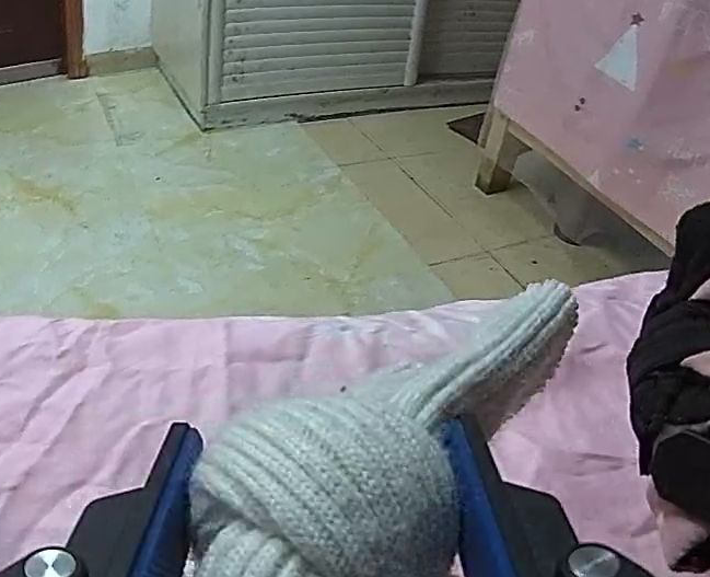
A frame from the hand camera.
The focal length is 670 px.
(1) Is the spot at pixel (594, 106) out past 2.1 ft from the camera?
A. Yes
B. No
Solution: A. Yes
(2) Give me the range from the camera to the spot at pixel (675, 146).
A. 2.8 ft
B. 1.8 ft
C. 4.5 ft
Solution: C. 4.5 ft
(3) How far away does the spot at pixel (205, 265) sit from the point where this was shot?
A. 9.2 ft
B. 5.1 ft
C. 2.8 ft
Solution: B. 5.1 ft
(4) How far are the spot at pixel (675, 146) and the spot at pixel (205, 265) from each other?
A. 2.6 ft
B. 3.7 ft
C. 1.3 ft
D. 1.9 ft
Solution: B. 3.7 ft
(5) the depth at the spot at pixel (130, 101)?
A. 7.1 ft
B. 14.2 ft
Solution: A. 7.1 ft
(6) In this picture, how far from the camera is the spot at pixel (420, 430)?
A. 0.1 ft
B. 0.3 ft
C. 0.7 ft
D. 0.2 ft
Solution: B. 0.3 ft
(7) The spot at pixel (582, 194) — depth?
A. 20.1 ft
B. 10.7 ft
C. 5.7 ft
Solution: C. 5.7 ft
